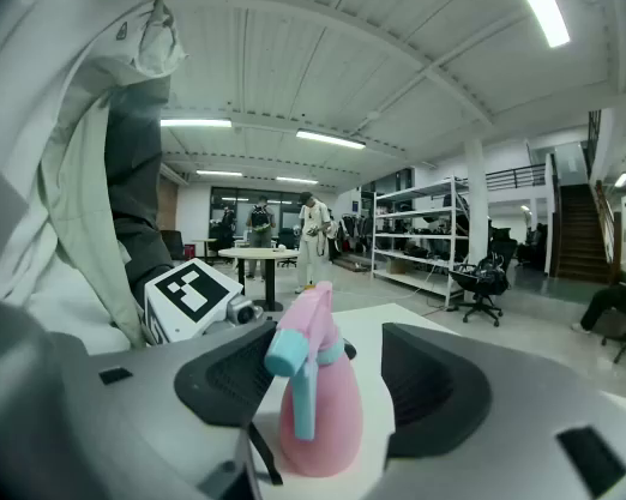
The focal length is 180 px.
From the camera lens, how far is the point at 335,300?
8.518ft

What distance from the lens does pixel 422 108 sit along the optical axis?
189.7 centimetres

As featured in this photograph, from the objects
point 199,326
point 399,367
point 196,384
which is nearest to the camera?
point 196,384

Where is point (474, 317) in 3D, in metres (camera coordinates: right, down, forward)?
(1.950, 0.856, 1.701)

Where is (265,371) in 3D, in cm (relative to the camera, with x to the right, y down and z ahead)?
(-2.3, 5.9, 7.9)

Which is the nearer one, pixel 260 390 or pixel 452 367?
pixel 452 367

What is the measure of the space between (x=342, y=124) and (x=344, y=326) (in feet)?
10.35

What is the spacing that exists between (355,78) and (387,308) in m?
2.49

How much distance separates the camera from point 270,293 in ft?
7.11

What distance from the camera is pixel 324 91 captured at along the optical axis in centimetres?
189.6

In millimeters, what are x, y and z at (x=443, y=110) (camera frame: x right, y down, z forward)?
(1860, -1984, 1821)

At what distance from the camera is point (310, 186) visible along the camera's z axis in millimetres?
5517

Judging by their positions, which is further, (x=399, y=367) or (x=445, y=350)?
(x=399, y=367)

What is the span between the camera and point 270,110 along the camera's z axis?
2.33 metres

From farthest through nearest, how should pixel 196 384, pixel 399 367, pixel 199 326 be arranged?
pixel 199 326, pixel 399 367, pixel 196 384

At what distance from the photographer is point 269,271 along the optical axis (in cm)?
217.2

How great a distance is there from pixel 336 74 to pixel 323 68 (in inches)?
7.03

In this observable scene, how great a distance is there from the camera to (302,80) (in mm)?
1724

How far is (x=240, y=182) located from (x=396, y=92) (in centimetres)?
480.3

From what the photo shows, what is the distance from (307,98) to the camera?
2.05 metres

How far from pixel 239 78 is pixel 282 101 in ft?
2.25

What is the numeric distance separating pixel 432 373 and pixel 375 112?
308.1 centimetres

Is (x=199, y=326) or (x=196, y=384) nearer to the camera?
(x=196, y=384)
